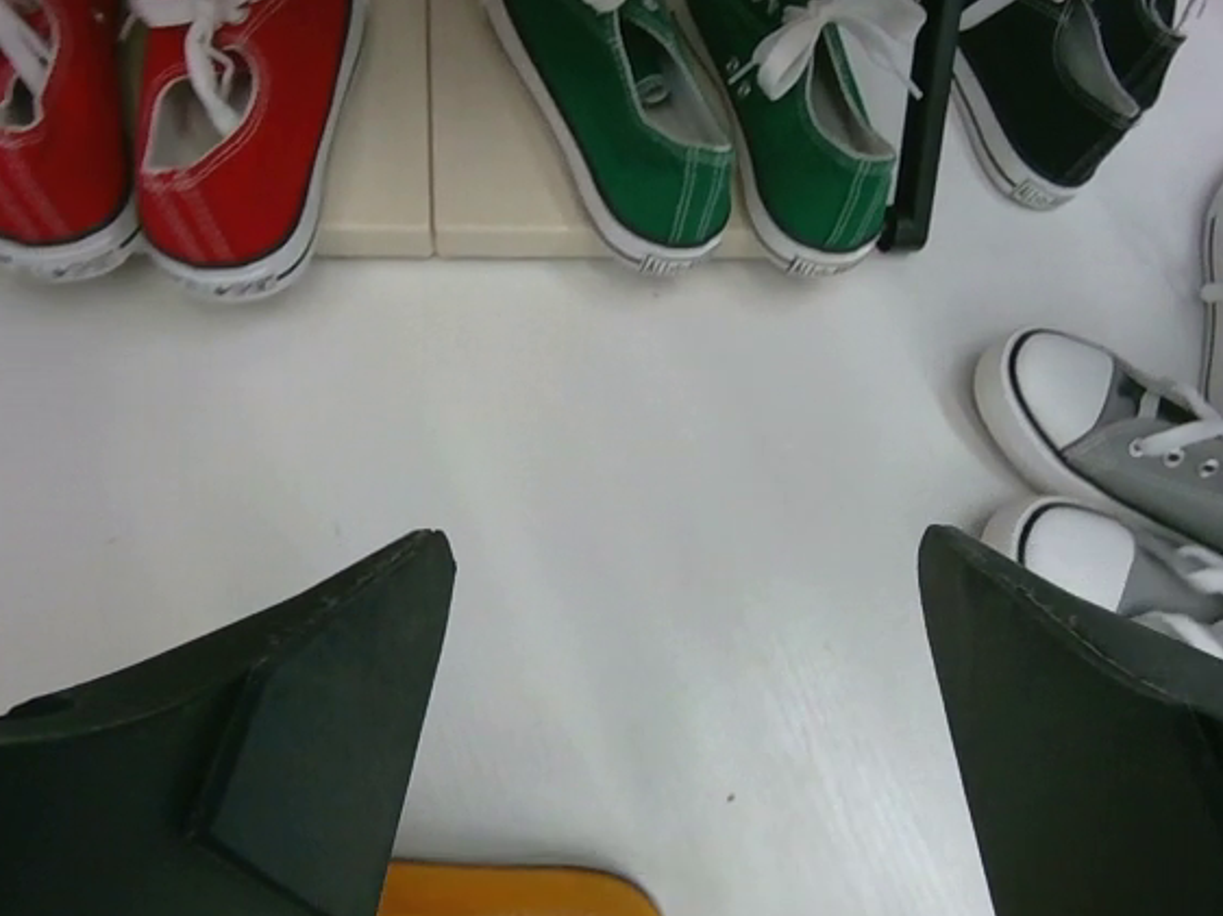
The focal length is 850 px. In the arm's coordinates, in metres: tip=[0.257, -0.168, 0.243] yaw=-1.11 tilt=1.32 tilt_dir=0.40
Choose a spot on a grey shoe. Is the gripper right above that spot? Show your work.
Grey shoe: at (1113, 438)
Spot straight below the gripper: (573, 716)
Error right in the picture: about 0.246 m
Error up in the picture: about 0.128 m
Picture right, in the arm's axes = (cos(yaw), sin(yaw)) = (cos(-1.11), sin(-1.11)) = (0.445, -0.896)
Picture up, in the arm's axes = (-sin(yaw), cos(yaw)) = (0.896, 0.445)
Move = error right * picture right + error up * picture up = 0.246 * (0.445, -0.896) + 0.128 * (0.896, 0.445) = (0.224, -0.163) m
New position = tip + move = (0.257, -0.168) + (0.224, -0.163) = (0.481, -0.331) m
Length of the move = sqrt(0.224^2 + (-0.163)^2) = 0.277 m
Lined up (within 0.02 m)? 0.277 >= 0.02, so no
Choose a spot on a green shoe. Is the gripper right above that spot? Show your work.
Green shoe: at (582, 20)
Spot straight below the gripper: (573, 716)
Error right in the picture: about -0.021 m
Error up in the picture: about 0.288 m
Picture right, in the arm's axes = (cos(yaw), sin(yaw)) = (cos(-1.11), sin(-1.11)) = (0.445, -0.896)
Picture up, in the arm's axes = (-sin(yaw), cos(yaw)) = (0.896, 0.445)
Move = error right * picture right + error up * picture up = -0.021 * (0.445, -0.896) + 0.288 * (0.896, 0.445) = (0.249, 0.147) m
New position = tip + move = (0.257, -0.168) + (0.249, 0.147) = (0.506, -0.021) m
Length of the move = sqrt(0.249^2 + 0.147^2) = 0.289 m
Lined up (within 0.02 m)? 0.289 >= 0.02, so no
